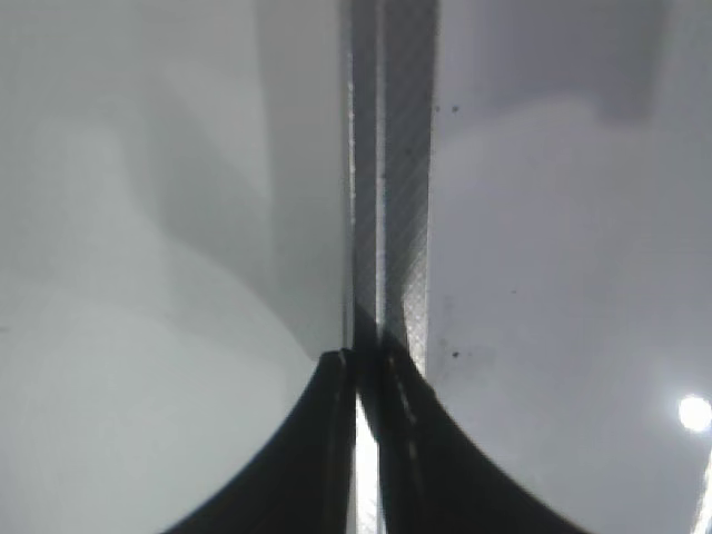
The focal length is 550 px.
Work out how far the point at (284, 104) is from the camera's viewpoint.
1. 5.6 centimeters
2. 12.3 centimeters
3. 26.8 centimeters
2
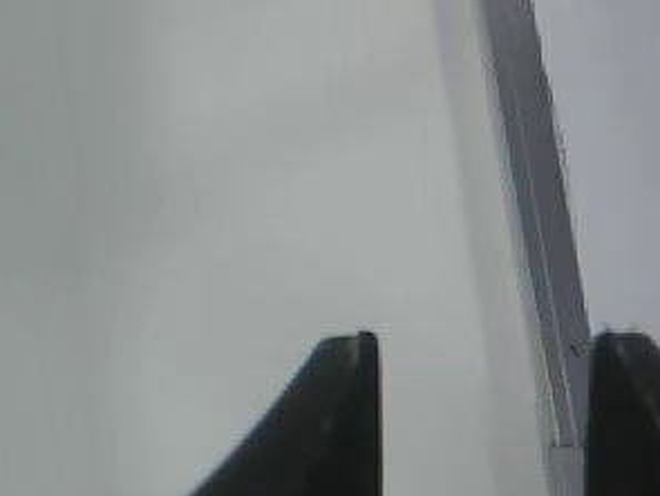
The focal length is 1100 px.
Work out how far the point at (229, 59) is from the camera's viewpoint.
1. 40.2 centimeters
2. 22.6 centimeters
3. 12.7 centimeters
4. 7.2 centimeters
1
